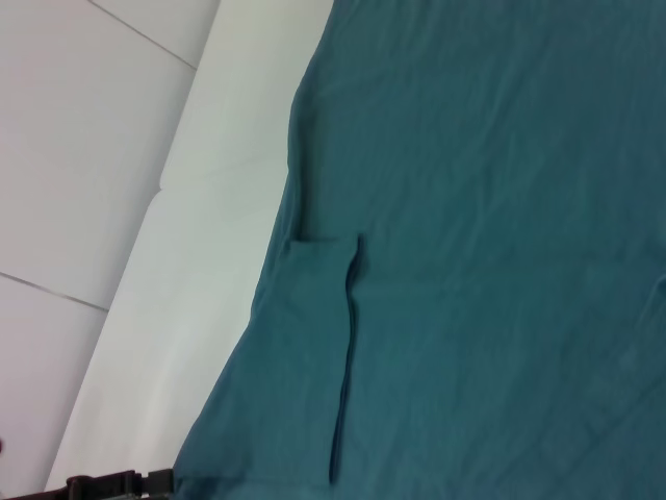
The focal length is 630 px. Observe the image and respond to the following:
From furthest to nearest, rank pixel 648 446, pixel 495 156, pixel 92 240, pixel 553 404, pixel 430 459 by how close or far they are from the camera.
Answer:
pixel 92 240 → pixel 495 156 → pixel 430 459 → pixel 553 404 → pixel 648 446

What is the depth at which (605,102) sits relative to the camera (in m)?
0.37

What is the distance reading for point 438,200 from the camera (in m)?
0.44

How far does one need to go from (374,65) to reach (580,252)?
301 mm

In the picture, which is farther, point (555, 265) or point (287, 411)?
point (287, 411)

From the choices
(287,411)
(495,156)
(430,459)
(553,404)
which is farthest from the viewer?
(287,411)

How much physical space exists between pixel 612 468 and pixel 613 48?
0.24 metres

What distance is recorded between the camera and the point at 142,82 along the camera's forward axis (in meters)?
0.90

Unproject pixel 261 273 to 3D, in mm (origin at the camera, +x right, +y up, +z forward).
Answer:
(-70, -19, 566)

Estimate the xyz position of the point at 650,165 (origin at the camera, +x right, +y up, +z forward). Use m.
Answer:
(0.162, 0.045, 0.331)

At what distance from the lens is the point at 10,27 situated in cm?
78.9

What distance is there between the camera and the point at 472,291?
39.0cm

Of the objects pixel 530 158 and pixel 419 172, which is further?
pixel 419 172

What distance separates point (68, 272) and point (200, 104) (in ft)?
0.94

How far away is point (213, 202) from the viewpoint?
2.379ft

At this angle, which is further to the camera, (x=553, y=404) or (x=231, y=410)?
(x=231, y=410)

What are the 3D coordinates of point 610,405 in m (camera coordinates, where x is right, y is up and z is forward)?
(0.128, -0.073, 0.301)

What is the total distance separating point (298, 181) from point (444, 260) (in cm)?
21.4

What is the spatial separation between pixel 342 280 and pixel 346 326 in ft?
0.13

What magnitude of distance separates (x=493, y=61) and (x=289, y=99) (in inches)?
10.94

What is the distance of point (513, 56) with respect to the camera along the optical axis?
0.44 meters

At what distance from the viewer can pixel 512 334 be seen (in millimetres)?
357

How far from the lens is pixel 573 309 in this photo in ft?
1.10
